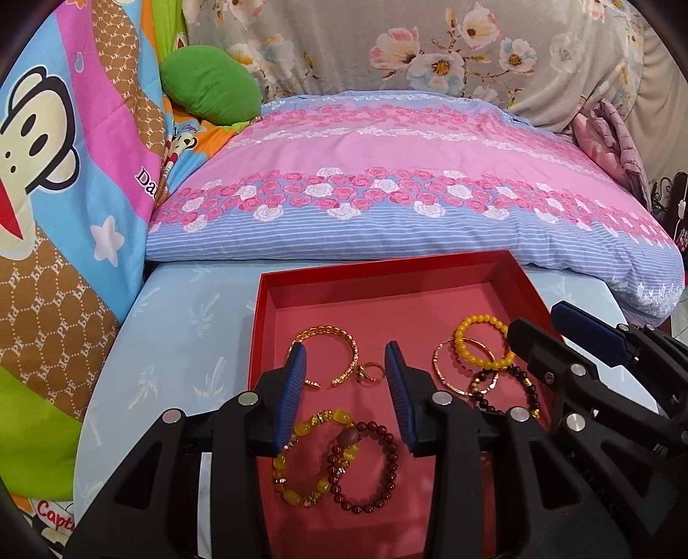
Which of these two is further from the camera: the green cushion seen at column 211, row 86, the red box seen at column 267, row 327?
The green cushion
Compare the depth of point column 529, row 167 and point column 238, row 343. Which is farther?
Point column 529, row 167
distance camera point column 518, row 310
No need to be exact. Don't use digits.
Two hundred thirteen millimetres
what's the real distance the green cushion seen at column 211, row 86 to the red box seen at column 267, row 327
No need to be exact. Don't use digits.
Six hundred fifty-seven millimetres
what depth is point column 474, row 217 at
No need to be exact. Don't use digits.
Two hundred eighty-nine millimetres
For this image, determine the depth of point column 440, row 422. No need to be exact. Don't use digits.
Sixty-nine millimetres
How far does point column 361, row 377 lie from the point of view of this shot? No need to be exact. Don't use digits.
Two hundred millimetres
